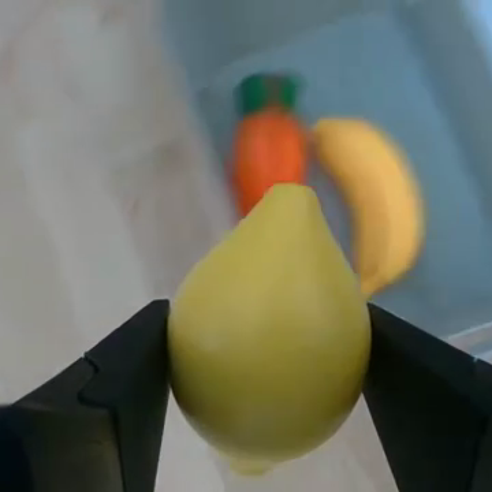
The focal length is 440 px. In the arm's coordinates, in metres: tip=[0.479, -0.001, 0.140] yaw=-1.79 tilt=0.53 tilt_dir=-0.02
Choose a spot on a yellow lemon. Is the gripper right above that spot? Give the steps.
Yellow lemon: pixel (268, 335)
Where the gripper would land: (274, 328)
Offset right in the picture ≈ 0.000 m
Offset up in the picture ≈ -0.002 m
Picture right, in the arm's axes = (cos(yaw), sin(yaw)) = (cos(-1.79), sin(-1.79)) = (-0.217, -0.976)
Picture up, in the arm's axes = (-sin(yaw), cos(yaw)) = (0.976, -0.217)
Move = offset right · picture right + offset up · picture up = 0.000 · (-0.217, -0.976) + (-0.002) · (0.976, -0.217) = (-0.002, 0.000) m
New position = tip + move = (0.479, -0.001) + (-0.002, 0.000) = (0.477, -0.001) m
Length of the move = √((-0.002)² + 0.000²) = 0.002 m
Lined up (within 0.02 m)? 0.002 < 0.02, so yes
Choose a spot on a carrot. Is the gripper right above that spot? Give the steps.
Carrot: pixel (268, 155)
Where the gripper would land: (274, 328)
Offset right in the picture ≈ -0.004 m
Offset up in the picture ≈ 0.083 m
Picture right, in the arm's axes = (cos(yaw), sin(yaw)) = (cos(-1.79), sin(-1.79)) = (-0.217, -0.976)
Picture up, in the arm's axes = (-sin(yaw), cos(yaw)) = (0.976, -0.217)
Move = offset right · picture right + offset up · picture up = -0.004 · (-0.217, -0.976) + 0.083 · (0.976, -0.217) = (0.082, -0.014) m
New position = tip + move = (0.479, -0.001) + (0.082, -0.014) = (0.561, -0.015) m
Length of the move = √(0.082² + (-0.014)²) = 0.083 m
Lined up (within 0.02 m)? 0.083 ≥ 0.02, so no
